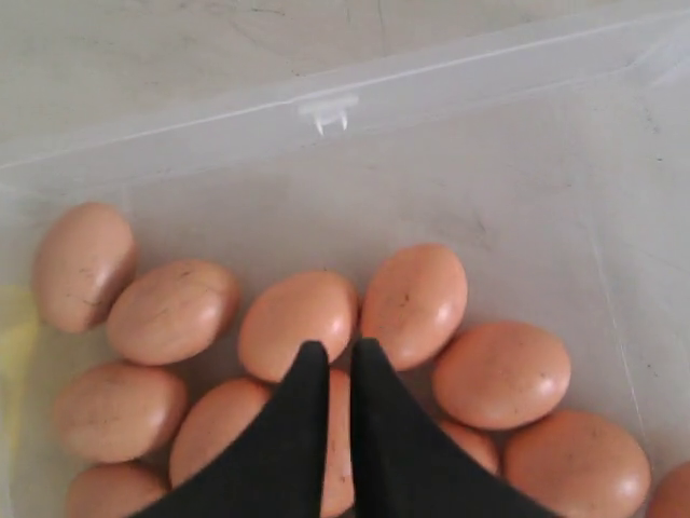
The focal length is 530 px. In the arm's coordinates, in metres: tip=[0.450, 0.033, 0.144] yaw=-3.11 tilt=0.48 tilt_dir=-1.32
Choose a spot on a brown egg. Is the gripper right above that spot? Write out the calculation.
Brown egg: at (84, 263)
Going straight down, the gripper lands at: (364, 338)
Error right in the image ≈ -0.120 m
Error up in the image ≈ 0.030 m
Image right, in the arm's axes = (cos(yaw), sin(yaw)) = (cos(-3.11), sin(-3.11)) = (-1.000, -0.032)
Image up, in the arm's axes = (-sin(yaw), cos(yaw)) = (0.032, -1.000)
Move = error right · image right + error up · image up = -0.120 · (-1.000, -0.032) + 0.030 · (0.032, -1.000) = (0.121, -0.026) m
Goal = tip + move = (0.450, 0.033) + (0.121, -0.026) = (0.571, 0.007) m
Distance to move = √(0.121² + (-0.026)²) = 0.124 m
Lined up (within 0.02 m)? 0.124 ≥ 0.02, so no
